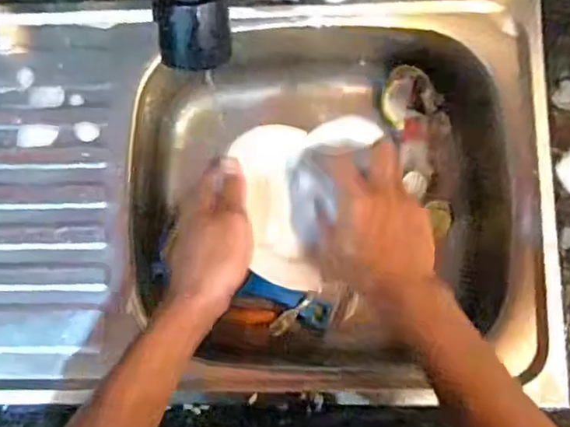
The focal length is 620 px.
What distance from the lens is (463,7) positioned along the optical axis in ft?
2.02

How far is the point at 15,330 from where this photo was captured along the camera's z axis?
607 mm

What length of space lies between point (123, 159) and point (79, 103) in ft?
0.24

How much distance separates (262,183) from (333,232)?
0.263 ft

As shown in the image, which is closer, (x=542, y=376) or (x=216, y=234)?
(x=216, y=234)

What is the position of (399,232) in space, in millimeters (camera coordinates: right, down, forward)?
(91, 16, 513)

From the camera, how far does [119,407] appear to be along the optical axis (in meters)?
0.43

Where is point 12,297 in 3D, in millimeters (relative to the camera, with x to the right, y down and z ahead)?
(-277, 86, 614)

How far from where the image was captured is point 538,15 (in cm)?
63.3

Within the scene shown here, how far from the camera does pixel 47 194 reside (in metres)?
0.62

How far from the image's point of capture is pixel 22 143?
1.999ft

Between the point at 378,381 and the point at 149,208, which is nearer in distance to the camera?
the point at 378,381

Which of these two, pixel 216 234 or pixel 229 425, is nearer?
pixel 216 234

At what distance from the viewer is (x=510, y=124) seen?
0.62 meters

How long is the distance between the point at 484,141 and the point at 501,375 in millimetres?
276

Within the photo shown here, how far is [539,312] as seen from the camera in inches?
23.53

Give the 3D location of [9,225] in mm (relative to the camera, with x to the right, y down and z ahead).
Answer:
(-280, 13, 613)

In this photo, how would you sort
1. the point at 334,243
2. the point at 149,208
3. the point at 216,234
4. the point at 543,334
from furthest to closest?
1. the point at 149,208
2. the point at 543,334
3. the point at 334,243
4. the point at 216,234

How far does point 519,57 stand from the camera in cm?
62.1

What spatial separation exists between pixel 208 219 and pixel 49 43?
282mm

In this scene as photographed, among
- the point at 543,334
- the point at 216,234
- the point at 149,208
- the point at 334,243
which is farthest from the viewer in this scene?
the point at 149,208

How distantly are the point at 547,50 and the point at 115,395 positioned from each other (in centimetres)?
51.0

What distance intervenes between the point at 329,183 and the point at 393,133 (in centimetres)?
22.1
